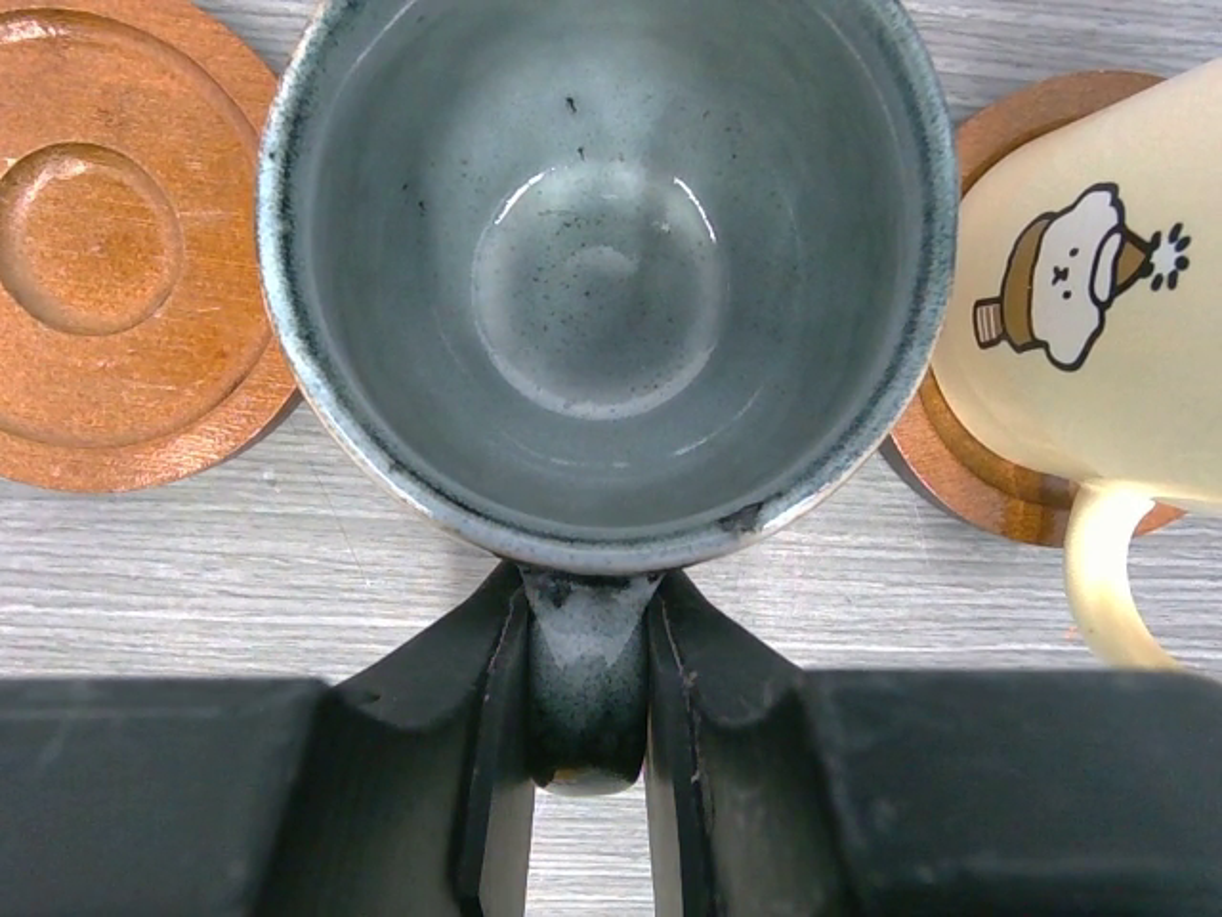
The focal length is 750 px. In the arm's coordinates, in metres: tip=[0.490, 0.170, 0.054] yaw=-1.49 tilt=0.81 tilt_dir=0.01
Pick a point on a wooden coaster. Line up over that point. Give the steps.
Wooden coaster: at (146, 371)
Spot straight below the gripper: (589, 556)
Offset right in the picture ≈ -0.096 m
Offset up in the picture ≈ 0.038 m
Picture right, in the arm's axes = (cos(yaw), sin(yaw)) = (cos(-1.49), sin(-1.49)) = (0.081, -0.997)
Picture up, in the arm's axes = (-sin(yaw), cos(yaw)) = (0.997, 0.081)
Move = offset right × picture right + offset up × picture up = -0.096 × (0.081, -0.997) + 0.038 × (0.997, 0.081) = (0.030, 0.099) m
Goal = tip + move = (0.490, 0.170) + (0.030, 0.099) = (0.520, 0.269) m
Distance to move = √(0.030² + 0.099²) = 0.103 m
Lined up already (within 0.02 m)? 0.103 ≥ 0.02, so no
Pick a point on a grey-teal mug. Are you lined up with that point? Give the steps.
Grey-teal mug: at (608, 258)
Spot straight below the gripper: (589, 556)
Offset right in the picture ≈ 0.002 m
Offset up in the picture ≈ 0.055 m
Picture right, in the arm's axes = (cos(yaw), sin(yaw)) = (cos(-1.49), sin(-1.49)) = (0.081, -0.997)
Picture up, in the arm's axes = (-sin(yaw), cos(yaw)) = (0.997, 0.081)
Move = offset right × picture right + offset up × picture up = 0.002 × (0.081, -0.997) + 0.055 × (0.997, 0.081) = (0.055, 0.002) m
Goal = tip + move = (0.490, 0.170) + (0.055, 0.002) = (0.545, 0.172) m
Distance to move = √(0.055² + 0.002²) = 0.055 m
Lined up (within 0.02 m)? 0.055 ≥ 0.02, so no
